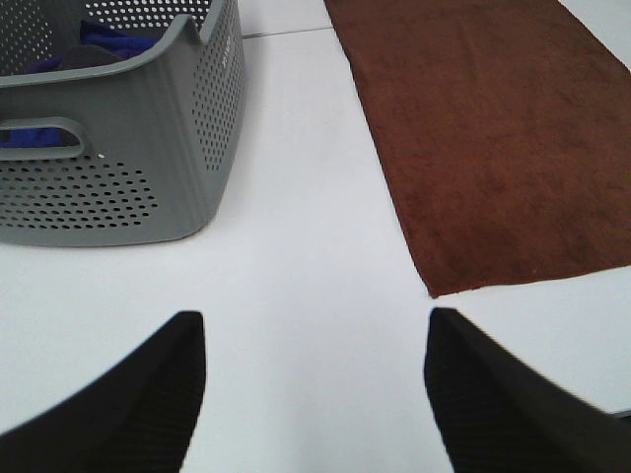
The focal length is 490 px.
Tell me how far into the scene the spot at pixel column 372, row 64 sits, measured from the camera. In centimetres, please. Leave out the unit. 63.2
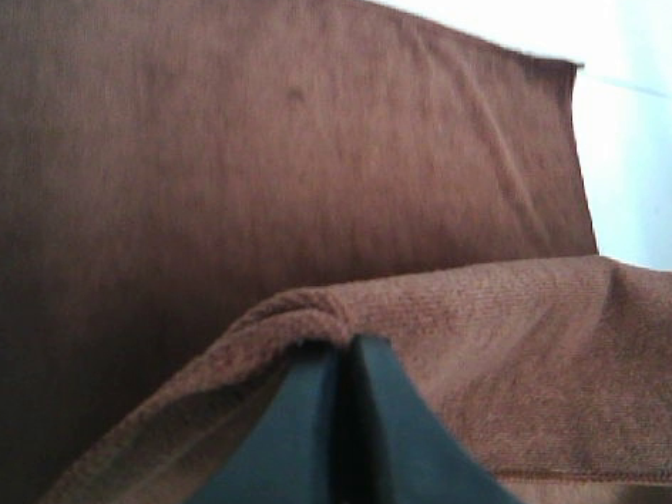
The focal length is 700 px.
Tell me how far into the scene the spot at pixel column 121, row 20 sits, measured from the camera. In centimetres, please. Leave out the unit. 25.4
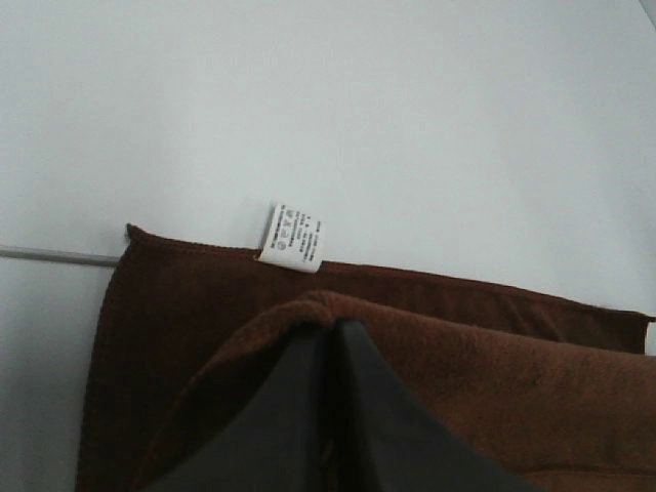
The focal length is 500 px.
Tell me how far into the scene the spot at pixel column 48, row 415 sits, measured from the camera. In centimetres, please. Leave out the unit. 15.9
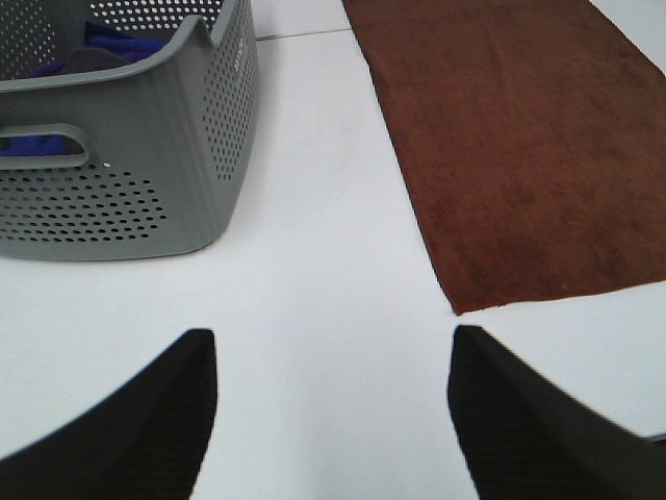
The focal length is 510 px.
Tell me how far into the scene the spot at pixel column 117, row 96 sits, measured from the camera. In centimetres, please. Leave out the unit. 31.5
